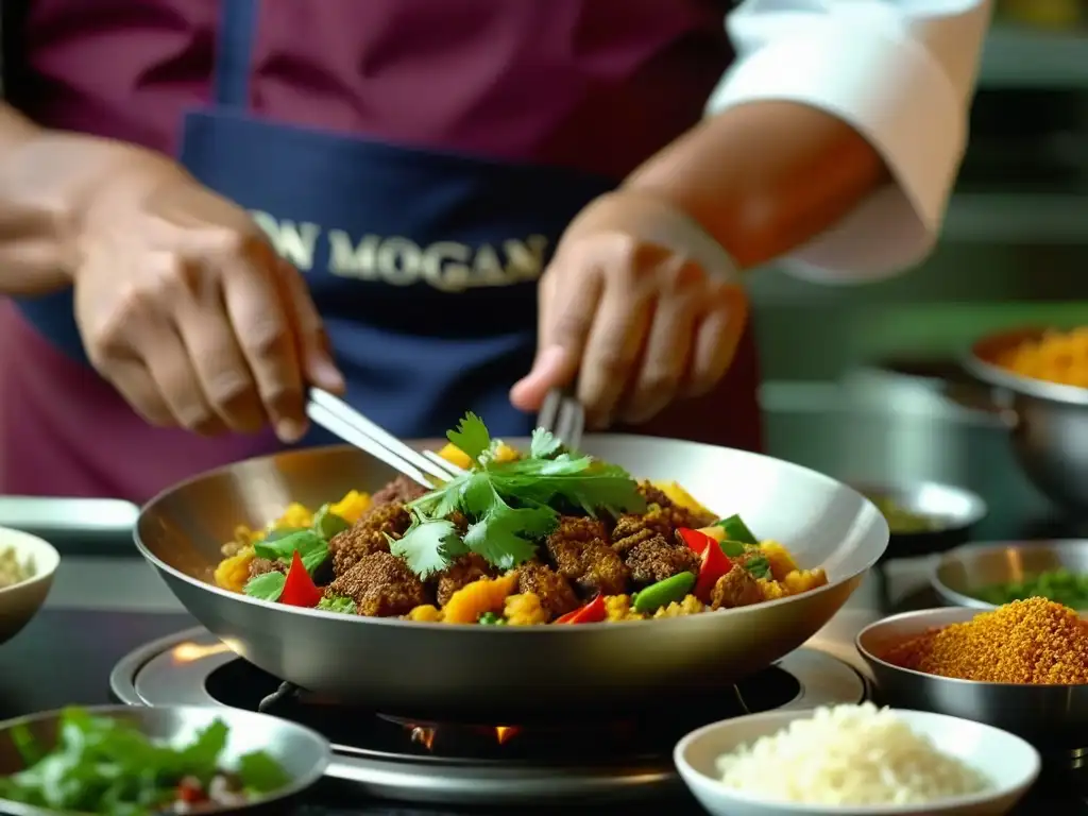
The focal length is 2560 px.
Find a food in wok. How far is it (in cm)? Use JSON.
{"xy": [514, 544], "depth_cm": 106.3}
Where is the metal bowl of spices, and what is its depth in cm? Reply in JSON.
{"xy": [923, 514], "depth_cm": 138.7}
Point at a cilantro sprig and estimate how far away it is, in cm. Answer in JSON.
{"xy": [509, 500], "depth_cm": 108.8}
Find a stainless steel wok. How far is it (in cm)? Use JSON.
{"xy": [511, 652], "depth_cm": 96.5}
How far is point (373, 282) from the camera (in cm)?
147.5
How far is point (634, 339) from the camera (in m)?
1.267
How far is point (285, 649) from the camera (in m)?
0.999
